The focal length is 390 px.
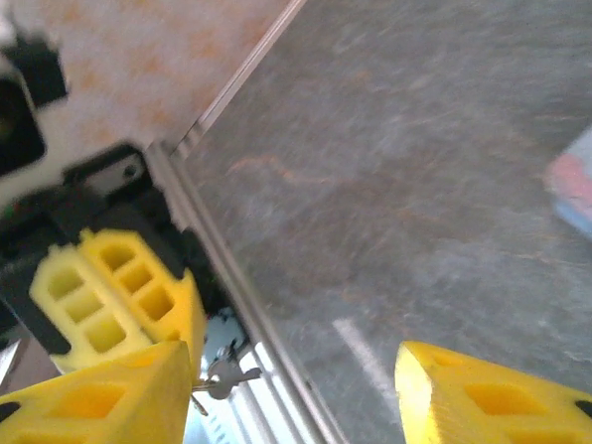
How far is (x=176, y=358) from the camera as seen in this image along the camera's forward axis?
0.08m

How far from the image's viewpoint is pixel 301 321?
16.85 inches

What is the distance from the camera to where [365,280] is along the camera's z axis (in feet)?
1.30

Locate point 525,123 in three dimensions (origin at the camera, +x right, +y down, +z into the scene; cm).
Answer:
(20.3, -8.7, 34.1)

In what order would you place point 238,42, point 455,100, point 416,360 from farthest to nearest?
point 238,42 > point 455,100 > point 416,360

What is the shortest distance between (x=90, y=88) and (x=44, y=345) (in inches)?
22.11

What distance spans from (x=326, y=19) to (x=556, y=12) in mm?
269

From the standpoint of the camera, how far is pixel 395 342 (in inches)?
14.35

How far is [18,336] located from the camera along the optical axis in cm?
16.8

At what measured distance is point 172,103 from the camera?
655 millimetres

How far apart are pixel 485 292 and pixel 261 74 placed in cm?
41.8

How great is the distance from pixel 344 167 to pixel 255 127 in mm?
166

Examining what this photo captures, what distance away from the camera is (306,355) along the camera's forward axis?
41.5cm

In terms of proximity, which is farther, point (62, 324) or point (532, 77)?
point (532, 77)

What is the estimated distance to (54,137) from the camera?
0.14m

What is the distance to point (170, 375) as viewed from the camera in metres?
0.08

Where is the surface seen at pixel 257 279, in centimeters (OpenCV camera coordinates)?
(-4.7, 7.0, 47.7)

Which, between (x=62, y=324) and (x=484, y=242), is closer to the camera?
(x=62, y=324)

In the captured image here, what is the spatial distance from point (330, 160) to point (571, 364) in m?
0.29

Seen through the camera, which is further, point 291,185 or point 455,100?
point 291,185

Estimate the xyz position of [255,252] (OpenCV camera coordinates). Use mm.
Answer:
(-51, 39, 490)

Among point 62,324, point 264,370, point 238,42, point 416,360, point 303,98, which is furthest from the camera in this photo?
point 238,42

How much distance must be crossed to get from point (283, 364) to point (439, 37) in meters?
0.39
